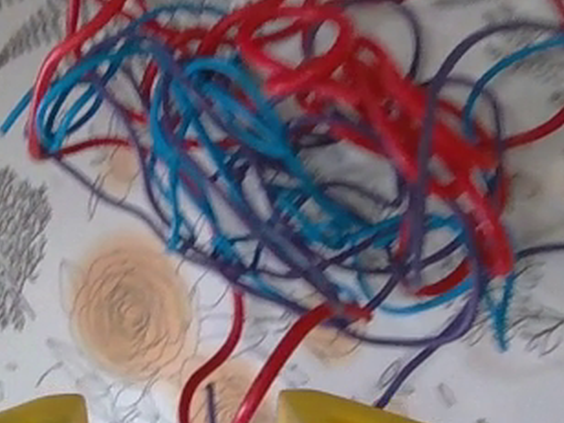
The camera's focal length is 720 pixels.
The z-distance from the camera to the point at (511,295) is 17.5cm.
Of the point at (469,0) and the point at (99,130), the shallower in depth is the point at (469,0).
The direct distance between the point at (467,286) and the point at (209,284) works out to 6.6cm.
